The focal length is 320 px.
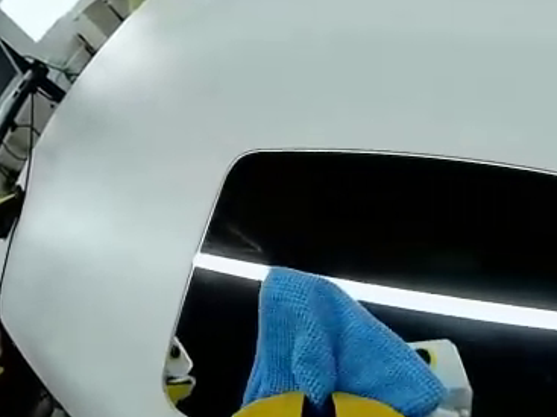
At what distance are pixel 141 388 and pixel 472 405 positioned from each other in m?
0.184

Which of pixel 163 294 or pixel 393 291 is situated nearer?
pixel 393 291

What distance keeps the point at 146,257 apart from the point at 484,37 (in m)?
0.300

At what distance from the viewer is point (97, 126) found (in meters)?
0.355

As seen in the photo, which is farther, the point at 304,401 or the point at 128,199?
the point at 128,199

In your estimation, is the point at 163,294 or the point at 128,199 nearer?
the point at 163,294

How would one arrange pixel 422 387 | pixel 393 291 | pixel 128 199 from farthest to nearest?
pixel 128 199
pixel 393 291
pixel 422 387

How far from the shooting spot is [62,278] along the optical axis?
25.1 centimetres

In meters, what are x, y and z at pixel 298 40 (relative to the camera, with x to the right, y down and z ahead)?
(0.015, -0.151, 0.256)

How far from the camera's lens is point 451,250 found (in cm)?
12.7

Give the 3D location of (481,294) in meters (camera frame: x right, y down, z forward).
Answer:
(0.086, 0.034, 0.112)

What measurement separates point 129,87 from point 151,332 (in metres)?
0.323

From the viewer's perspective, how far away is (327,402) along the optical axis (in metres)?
0.093

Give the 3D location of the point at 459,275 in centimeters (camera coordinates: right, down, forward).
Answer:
(7.8, 2.7, 12.0)

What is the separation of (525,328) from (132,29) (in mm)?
743

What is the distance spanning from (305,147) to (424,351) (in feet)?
0.425

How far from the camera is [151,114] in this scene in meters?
0.298

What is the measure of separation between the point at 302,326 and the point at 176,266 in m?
0.108

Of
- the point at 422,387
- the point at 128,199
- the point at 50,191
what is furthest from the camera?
the point at 50,191

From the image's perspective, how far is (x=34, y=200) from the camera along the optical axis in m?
0.373

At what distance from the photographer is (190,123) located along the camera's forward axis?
25.7cm

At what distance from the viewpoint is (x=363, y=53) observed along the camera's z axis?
0.215 m

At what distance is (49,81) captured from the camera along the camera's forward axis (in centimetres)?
68.0
